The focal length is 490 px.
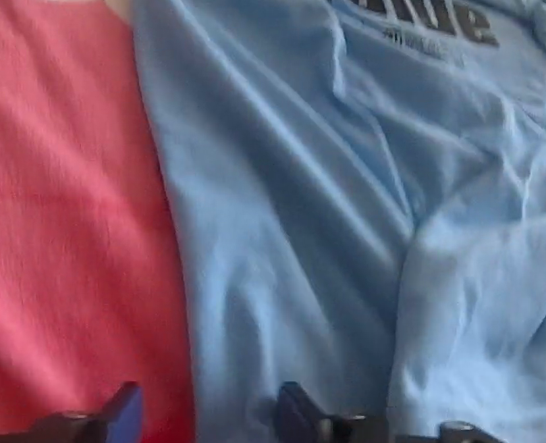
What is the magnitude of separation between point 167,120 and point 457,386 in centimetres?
16.7

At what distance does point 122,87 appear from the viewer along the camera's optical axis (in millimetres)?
231

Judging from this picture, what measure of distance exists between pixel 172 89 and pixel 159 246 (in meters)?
0.087

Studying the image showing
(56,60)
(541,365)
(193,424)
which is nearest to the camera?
(193,424)

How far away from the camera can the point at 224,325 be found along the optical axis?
0.529 feet

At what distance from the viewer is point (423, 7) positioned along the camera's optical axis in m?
0.340

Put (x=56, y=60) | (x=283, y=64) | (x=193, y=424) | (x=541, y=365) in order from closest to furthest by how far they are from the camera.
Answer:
1. (x=193, y=424)
2. (x=541, y=365)
3. (x=56, y=60)
4. (x=283, y=64)

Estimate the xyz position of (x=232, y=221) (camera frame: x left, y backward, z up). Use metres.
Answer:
(0.016, -0.195, 0.000)

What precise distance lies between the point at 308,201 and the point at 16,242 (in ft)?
0.397

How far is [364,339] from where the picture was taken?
0.604 feet

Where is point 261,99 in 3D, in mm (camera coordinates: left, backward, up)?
(5, -238, 60)

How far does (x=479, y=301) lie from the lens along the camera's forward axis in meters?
0.196

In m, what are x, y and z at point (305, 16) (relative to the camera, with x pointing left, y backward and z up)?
(-0.022, -0.273, 0.121)

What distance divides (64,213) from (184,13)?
0.477 ft

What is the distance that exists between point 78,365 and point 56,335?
0.014 metres

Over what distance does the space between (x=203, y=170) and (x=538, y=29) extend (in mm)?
367

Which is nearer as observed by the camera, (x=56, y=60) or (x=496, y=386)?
(x=496, y=386)

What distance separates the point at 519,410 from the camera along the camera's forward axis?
17.0cm

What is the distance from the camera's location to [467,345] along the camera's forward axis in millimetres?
181

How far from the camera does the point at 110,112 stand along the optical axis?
221 mm

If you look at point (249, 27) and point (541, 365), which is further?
point (249, 27)

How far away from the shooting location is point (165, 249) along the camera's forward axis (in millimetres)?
189

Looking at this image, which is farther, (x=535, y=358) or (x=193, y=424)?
(x=535, y=358)
